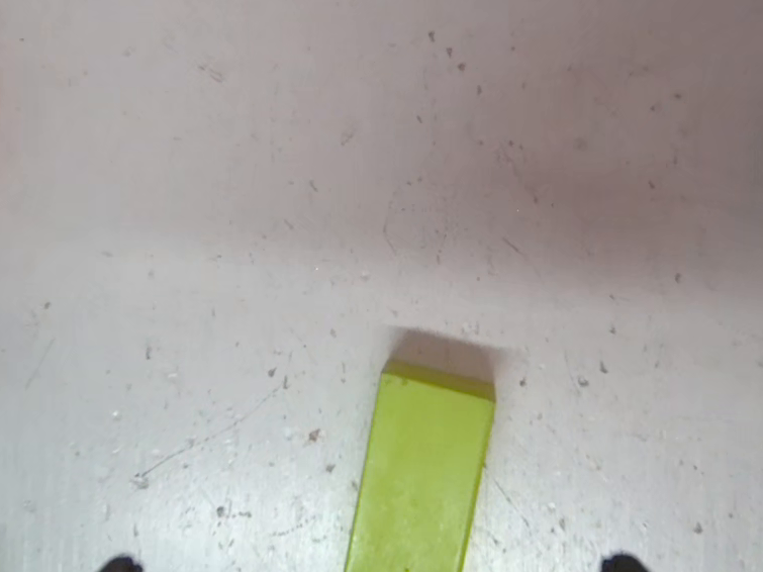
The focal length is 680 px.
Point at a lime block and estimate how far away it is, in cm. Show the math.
Location: (418, 505)
Edge pixels: (360, 491), (475, 514)
Apparent size = √((475 − 360)² + (514 − 491)²) = 117 px
Real size ≈ 3.0 cm
Depth = focal length × real size ÷ apparent size = 680 × 3.0 ÷ 117 = 17.4 cm
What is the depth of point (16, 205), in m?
0.205
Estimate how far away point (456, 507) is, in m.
0.172
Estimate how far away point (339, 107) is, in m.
0.188
